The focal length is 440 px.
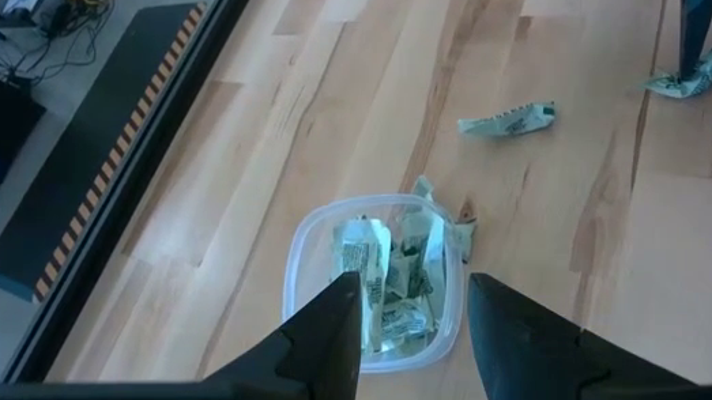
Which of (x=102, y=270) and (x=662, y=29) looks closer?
(x=662, y=29)

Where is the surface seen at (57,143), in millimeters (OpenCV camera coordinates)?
(-1383, -261, 2103)

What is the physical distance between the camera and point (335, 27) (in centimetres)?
37.7

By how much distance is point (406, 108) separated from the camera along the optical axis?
310 millimetres

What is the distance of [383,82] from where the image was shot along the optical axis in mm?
329

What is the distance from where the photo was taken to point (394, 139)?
302mm

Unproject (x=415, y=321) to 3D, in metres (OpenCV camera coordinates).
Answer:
(0.028, 0.057, 0.204)

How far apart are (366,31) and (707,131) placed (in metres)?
0.244

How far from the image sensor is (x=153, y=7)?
2.304 metres

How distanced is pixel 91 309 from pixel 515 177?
32.8cm

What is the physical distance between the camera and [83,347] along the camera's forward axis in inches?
13.18

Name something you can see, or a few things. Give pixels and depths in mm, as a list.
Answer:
- packet-filled bin (375,286): 204 mm

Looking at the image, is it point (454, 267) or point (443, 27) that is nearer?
point (454, 267)

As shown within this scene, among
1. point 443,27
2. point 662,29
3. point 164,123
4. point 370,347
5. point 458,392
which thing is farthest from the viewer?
point 164,123

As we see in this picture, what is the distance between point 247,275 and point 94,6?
2.928 metres

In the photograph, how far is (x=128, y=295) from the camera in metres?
0.339

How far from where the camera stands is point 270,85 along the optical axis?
14.88 inches

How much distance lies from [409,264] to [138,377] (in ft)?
0.713
